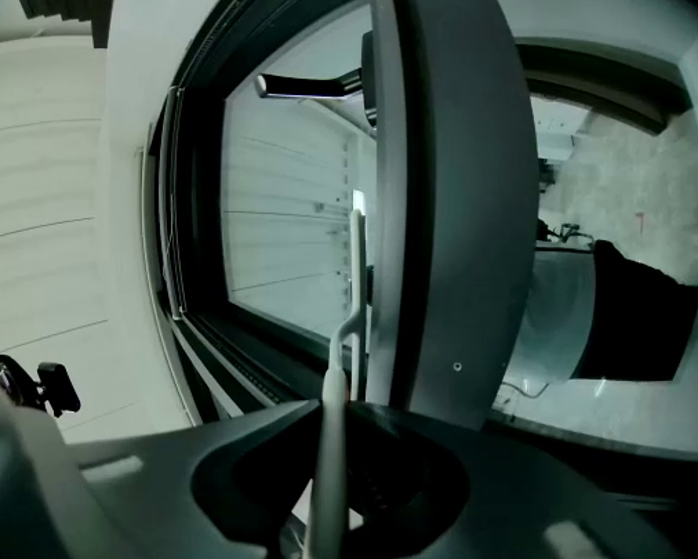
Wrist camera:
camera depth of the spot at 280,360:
37.2 centimeters
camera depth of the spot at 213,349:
40.0 centimeters
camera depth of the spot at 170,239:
51.8 centimeters
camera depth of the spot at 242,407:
27.4 centimeters
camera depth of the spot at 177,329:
54.4 centimeters
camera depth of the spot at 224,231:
66.1 centimeters
